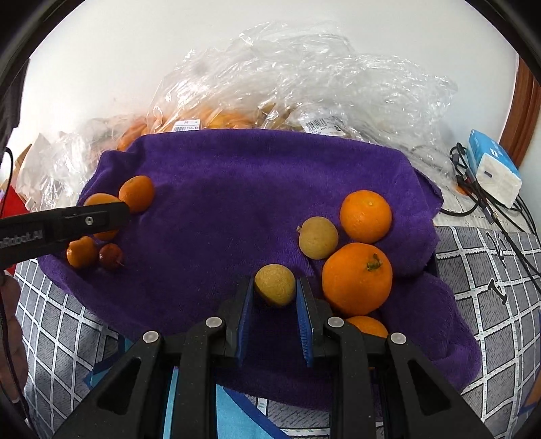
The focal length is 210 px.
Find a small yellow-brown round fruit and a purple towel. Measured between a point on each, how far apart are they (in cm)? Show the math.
Small yellow-brown round fruit: at (275, 279), depth ≈ 11.2 cm
Purple towel: at (235, 194), depth ≈ 18.4 cm
Difference across the image ≈ 6.9 cm
Depth difference = 18.4 - 11.2 = 7.2 cm
Total distance = sqrt(difference across the image^2 + depth difference^2) = sqrt(6.9^2 + 7.2^2) = 10.0 cm
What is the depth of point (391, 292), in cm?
11.5
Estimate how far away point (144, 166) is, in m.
0.221
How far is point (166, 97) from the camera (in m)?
0.240
